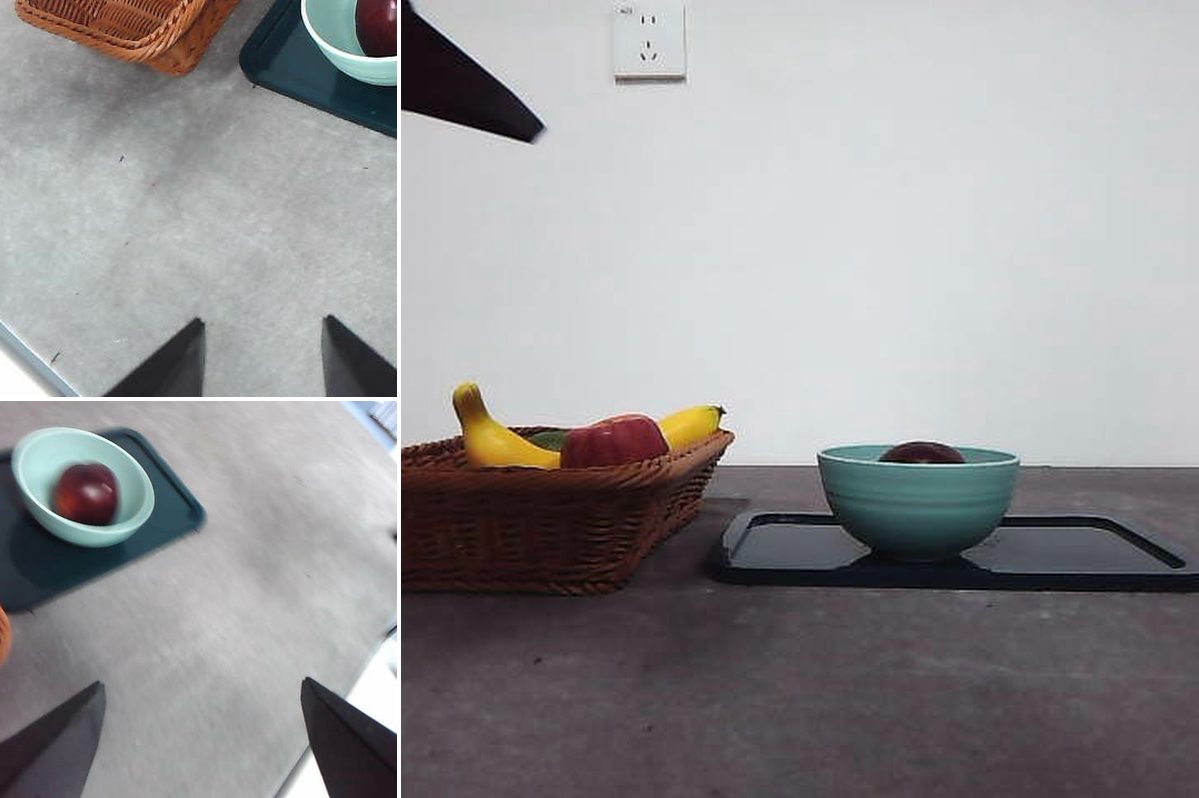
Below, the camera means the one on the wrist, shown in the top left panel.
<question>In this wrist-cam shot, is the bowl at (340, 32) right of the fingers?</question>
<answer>yes</answer>
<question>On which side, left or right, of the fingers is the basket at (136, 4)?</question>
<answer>left</answer>
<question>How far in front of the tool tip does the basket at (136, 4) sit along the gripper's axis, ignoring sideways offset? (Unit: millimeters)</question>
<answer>402 millimeters</answer>
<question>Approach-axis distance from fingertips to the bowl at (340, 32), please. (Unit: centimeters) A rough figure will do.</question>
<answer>27 centimeters</answer>
